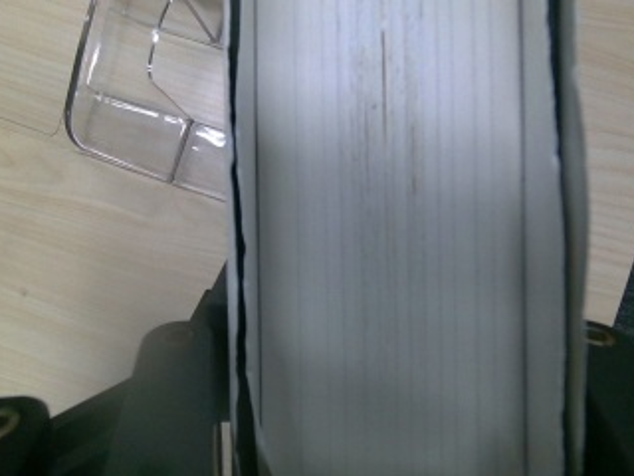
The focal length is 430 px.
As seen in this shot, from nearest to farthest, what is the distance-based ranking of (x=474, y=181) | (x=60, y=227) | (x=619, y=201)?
(x=474, y=181) < (x=619, y=201) < (x=60, y=227)

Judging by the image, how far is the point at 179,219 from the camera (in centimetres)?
30.1

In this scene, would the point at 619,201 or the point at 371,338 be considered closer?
the point at 371,338

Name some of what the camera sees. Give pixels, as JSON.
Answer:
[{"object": "clear organizer", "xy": [137, 119]}]

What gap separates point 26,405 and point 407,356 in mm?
55

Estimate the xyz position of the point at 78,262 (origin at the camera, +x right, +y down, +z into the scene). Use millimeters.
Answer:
(-171, 18, 307)

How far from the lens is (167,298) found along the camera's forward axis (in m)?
0.302

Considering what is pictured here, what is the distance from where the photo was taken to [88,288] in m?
0.307

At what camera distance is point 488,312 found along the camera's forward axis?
0.061 m

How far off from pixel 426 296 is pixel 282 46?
0.043 metres

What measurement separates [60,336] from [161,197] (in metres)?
0.125

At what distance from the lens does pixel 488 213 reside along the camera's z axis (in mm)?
60

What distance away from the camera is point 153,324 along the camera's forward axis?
30.3 cm

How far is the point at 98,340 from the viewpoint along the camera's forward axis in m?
0.307

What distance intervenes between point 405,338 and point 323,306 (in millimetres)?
13

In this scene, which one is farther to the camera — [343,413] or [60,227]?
[60,227]

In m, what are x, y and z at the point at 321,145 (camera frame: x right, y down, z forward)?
(0.001, -0.014, 0.063)

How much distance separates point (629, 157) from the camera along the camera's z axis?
0.278 m
